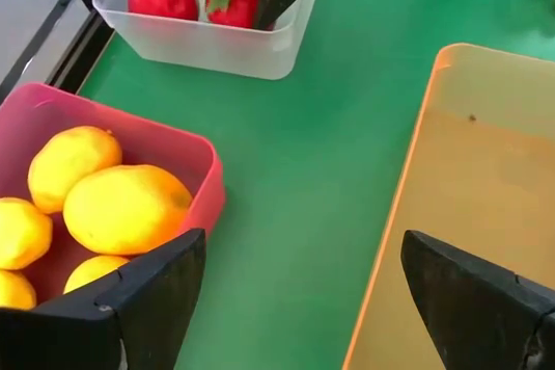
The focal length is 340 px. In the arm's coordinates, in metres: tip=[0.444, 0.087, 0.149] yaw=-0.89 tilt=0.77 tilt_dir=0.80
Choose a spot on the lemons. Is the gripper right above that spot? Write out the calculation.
Lemons: at (128, 208)
Spot straight below the gripper: (314, 296)
Gap right in the image ≈ -0.123 m
Gap up in the image ≈ 0.052 m
Image right, in the arm's axes = (cos(yaw), sin(yaw)) = (cos(-0.89), sin(-0.89)) = (0.629, -0.777)
Image up, in the arm's axes = (-sin(yaw), cos(yaw)) = (0.777, 0.629)
Move = gap right * image right + gap up * image up = -0.123 * (0.629, -0.777) + 0.052 * (0.777, 0.629) = (-0.037, 0.128) m
Goal = tip + move = (0.444, 0.087) + (-0.037, 0.128) = (0.407, 0.215) m
Length of the move = sqrt((-0.037)^2 + 0.128^2) = 0.133 m
Lined up (within 0.02 m)? 0.133 >= 0.02, so no
